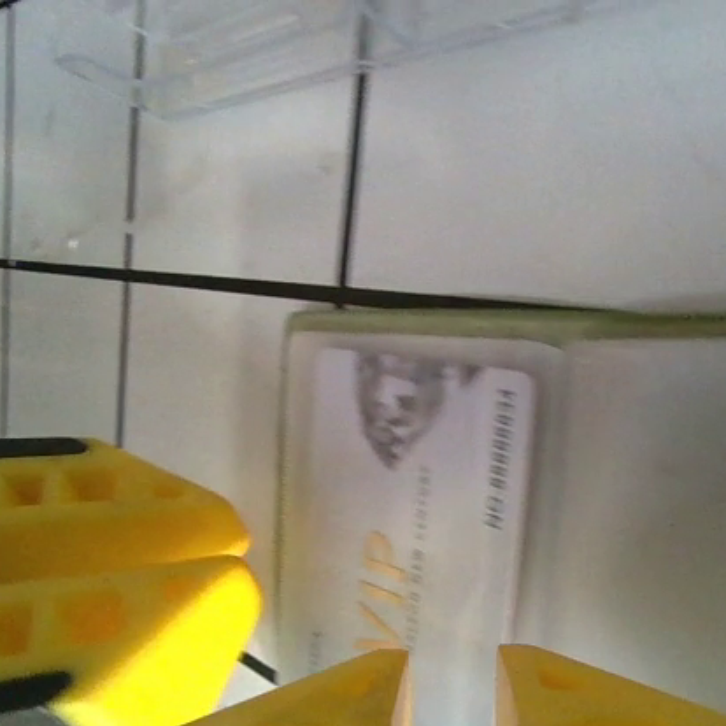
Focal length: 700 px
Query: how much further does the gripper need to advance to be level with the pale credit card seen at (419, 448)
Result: about 0.050 metres
